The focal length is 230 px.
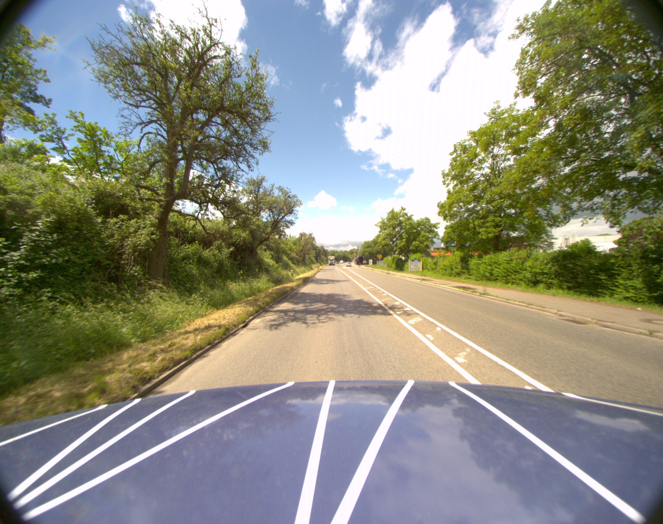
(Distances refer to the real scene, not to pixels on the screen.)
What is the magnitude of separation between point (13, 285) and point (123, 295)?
2.34 meters

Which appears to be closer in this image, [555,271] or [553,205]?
[555,271]

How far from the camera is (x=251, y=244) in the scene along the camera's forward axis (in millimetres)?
18157

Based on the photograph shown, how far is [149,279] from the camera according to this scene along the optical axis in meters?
8.51

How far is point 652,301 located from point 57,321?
16569mm

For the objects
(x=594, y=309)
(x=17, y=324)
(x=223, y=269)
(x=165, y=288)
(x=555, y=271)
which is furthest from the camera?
(x=223, y=269)

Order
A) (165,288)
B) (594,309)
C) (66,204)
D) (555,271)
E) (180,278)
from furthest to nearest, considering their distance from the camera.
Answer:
(555,271), (180,278), (165,288), (594,309), (66,204)

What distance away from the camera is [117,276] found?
8.08 metres

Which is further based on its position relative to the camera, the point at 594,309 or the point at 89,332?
the point at 594,309

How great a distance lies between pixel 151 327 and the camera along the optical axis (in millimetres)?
5954

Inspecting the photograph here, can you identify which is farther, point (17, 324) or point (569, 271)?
point (569, 271)

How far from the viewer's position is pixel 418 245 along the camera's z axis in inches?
1281

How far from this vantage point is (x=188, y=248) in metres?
12.6

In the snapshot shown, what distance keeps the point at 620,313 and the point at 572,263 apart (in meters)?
4.12

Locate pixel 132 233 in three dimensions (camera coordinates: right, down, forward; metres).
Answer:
(-7.33, -1.13, 8.50)

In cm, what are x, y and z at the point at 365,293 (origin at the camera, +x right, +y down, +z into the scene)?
(169, 146, 1196)

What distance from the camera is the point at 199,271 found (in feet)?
35.9

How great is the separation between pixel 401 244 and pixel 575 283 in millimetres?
23186

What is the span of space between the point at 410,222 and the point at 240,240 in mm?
25052

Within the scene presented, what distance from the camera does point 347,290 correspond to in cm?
1334

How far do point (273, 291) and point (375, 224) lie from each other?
2658 centimetres

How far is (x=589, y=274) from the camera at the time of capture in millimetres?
9189

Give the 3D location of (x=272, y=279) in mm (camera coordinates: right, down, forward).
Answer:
(-4629, 1163, 17929)
